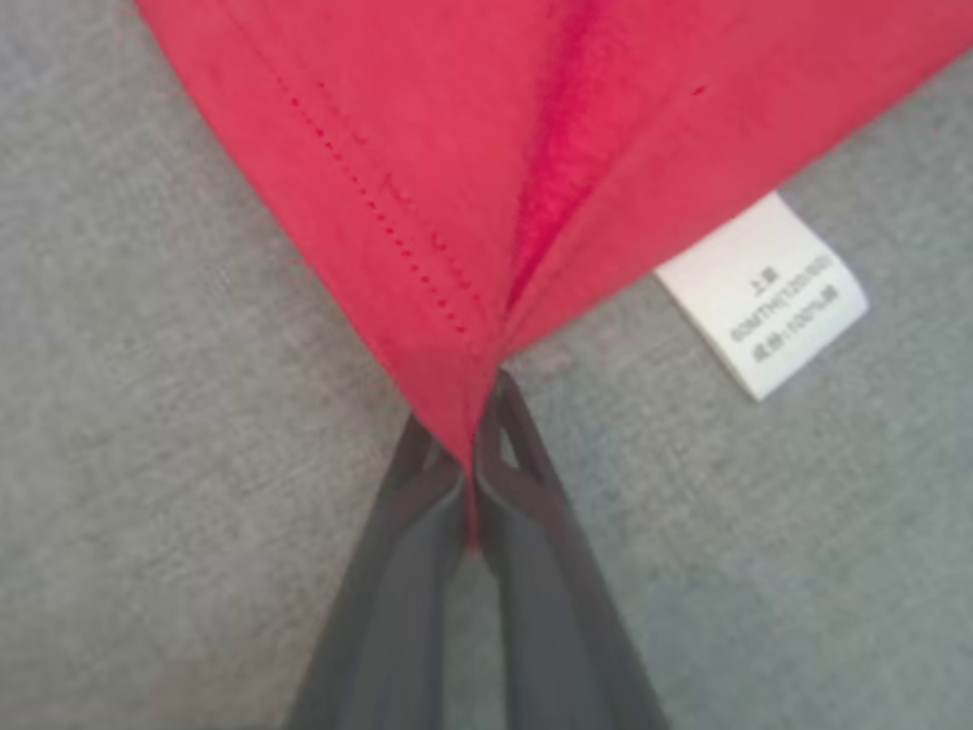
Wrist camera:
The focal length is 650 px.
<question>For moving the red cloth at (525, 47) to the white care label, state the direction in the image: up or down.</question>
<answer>down</answer>
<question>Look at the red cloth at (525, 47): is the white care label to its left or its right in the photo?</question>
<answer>right</answer>
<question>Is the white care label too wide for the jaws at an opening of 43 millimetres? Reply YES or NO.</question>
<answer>NO</answer>
